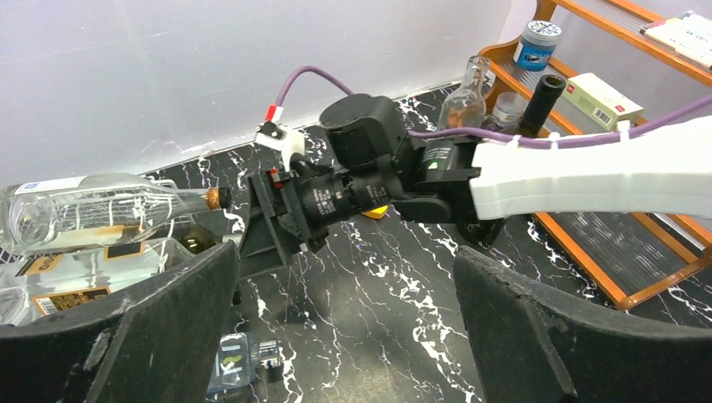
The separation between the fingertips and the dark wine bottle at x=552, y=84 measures 405 millimeters.
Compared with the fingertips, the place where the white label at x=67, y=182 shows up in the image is higher.
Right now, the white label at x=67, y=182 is 437 millimeters from the gripper tips.
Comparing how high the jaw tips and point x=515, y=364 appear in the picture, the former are higher.
